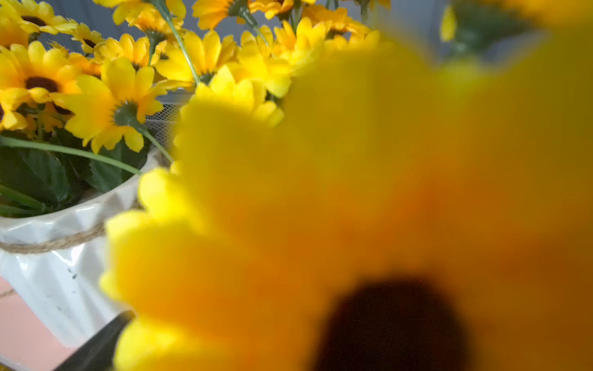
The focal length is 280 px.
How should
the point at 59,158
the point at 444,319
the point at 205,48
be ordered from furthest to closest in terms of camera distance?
the point at 59,158 → the point at 205,48 → the point at 444,319

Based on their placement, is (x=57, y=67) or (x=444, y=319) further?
(x=57, y=67)

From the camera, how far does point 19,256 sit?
0.114 m

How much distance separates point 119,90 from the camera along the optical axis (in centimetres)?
11.0

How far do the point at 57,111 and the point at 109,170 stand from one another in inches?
1.36

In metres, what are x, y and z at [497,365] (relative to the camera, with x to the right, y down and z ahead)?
(0.042, 0.035, 0.064)

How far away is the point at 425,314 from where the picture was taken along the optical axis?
2.82 inches

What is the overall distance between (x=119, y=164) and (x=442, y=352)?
15.1cm

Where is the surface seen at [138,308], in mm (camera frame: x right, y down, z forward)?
(-30, 22, 52)

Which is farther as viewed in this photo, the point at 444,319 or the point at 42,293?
the point at 42,293

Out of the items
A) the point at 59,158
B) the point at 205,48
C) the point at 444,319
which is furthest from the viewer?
the point at 59,158

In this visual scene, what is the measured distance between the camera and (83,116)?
104 millimetres

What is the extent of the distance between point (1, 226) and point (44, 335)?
8.1cm

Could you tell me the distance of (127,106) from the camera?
113 millimetres

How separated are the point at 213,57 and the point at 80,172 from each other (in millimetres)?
100

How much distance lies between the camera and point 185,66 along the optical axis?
10.9cm

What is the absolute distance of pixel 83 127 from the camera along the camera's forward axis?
106 mm

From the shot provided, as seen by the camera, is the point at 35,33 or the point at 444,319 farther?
the point at 35,33

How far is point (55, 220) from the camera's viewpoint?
4.32 inches

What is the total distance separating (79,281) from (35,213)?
1.69 inches

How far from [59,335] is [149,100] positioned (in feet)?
0.415

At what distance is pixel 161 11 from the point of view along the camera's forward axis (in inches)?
4.06

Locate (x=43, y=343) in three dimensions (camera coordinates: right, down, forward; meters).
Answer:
(-0.143, 0.083, 0.149)
